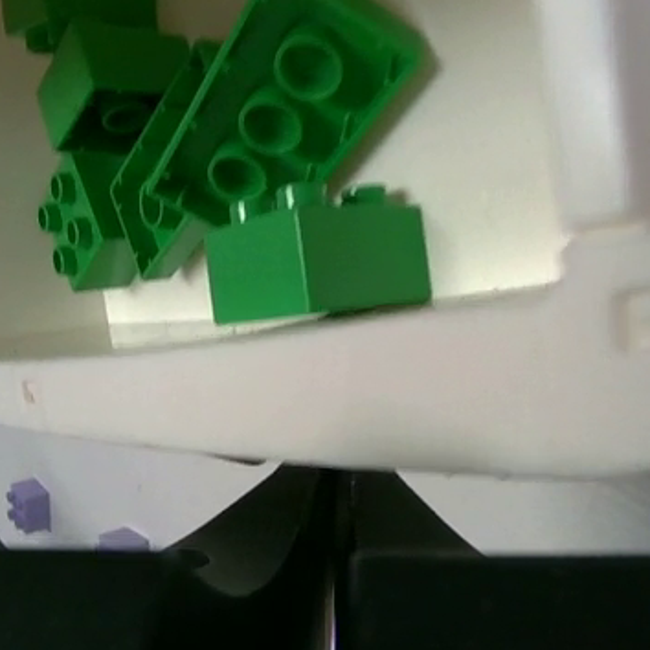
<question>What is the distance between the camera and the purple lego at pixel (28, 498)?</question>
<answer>around 564 millimeters</answer>
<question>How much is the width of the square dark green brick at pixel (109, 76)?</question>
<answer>around 30 millimeters</answer>
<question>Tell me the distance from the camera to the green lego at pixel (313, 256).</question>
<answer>around 135 millimeters</answer>
